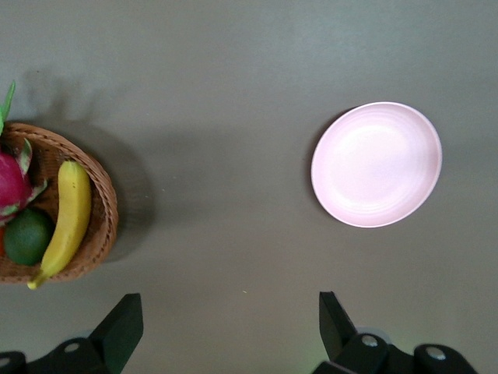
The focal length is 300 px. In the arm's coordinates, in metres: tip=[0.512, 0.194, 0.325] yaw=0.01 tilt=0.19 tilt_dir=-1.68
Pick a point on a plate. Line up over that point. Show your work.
Plate: at (377, 159)
Where the gripper would land: (246, 163)
Error right in the image ≈ 0.207 m
Error up in the image ≈ 0.006 m
Image right, in the arm's axes = (cos(yaw), sin(yaw)) = (cos(0.01), sin(0.01)) = (1.000, 0.010)
Image up, in the arm's axes = (-sin(yaw), cos(yaw)) = (-0.010, 1.000)
Move = error right × image right + error up × image up = 0.207 × (1.000, 0.010) + 0.006 × (-0.010, 1.000) = (0.207, 0.008) m
Goal = tip + move = (0.512, 0.194) + (0.207, 0.008) = (0.719, 0.202) m
Length of the move = √(0.207² + 0.008²) = 0.207 m
Already lined up (within 0.02 m)? 0.207 ≥ 0.02, so no
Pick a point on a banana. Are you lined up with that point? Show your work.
Banana: at (75, 194)
Where the gripper would land: (246, 163)
Error right in the image ≈ -0.242 m
Error up in the image ≈ -0.028 m
Image right, in the arm's axes = (cos(yaw), sin(yaw)) = (cos(0.01), sin(0.01)) = (1.000, 0.010)
Image up, in the arm's axes = (-sin(yaw), cos(yaw)) = (-0.010, 1.000)
Move = error right × image right + error up × image up = -0.242 × (1.000, 0.010) + (-0.028) × (-0.010, 1.000) = (-0.242, -0.030) m
Goal = tip + move = (0.512, 0.194) + (-0.242, -0.030) = (0.270, 0.164) m
Length of the move = √((-0.242)² + (-0.030)²) = 0.244 m
Lined up (within 0.02 m)? 0.244 ≥ 0.02, so no
